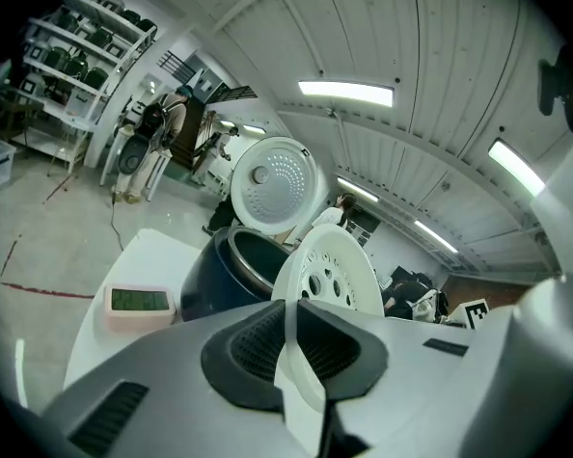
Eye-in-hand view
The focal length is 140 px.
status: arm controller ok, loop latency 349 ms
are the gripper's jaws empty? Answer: no, they're holding something
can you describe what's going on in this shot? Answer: a gripper is holding a white plastic piece with holes in it, next to a dark blue pot-like appliance on a white table. a small pinkish device with a green screen sits nearby. behind it there's a big room with people, shelves and long ceiling lights.
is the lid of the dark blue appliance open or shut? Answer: the lid is open.
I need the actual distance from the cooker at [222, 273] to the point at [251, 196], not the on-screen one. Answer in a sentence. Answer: I get 0.22 metres.
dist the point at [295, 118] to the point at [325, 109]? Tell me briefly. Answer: Around 0.96 metres.
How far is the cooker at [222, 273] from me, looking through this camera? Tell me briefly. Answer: 0.19 metres or so.
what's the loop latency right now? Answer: the loop latency is 349 ms.
